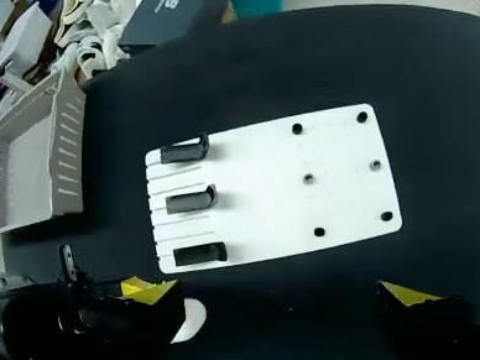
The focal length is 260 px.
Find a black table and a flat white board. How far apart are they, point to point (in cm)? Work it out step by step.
Black table: pixel (374, 64), depth ~ 31.6 cm
Flat white board: pixel (264, 214), depth ~ 29.4 cm
Gap in the image plane ~ 25.0 cm
Depth gap = 31.6 - 29.4 = 2.2 cm
Total distance = sqrt(gap in the image plane**2 + depth gap**2) = sqrt(25.0**2 + 2.2**2) = 25.1 cm
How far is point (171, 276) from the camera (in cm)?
29.9
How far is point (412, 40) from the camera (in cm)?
31.8
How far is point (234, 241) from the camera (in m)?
0.293
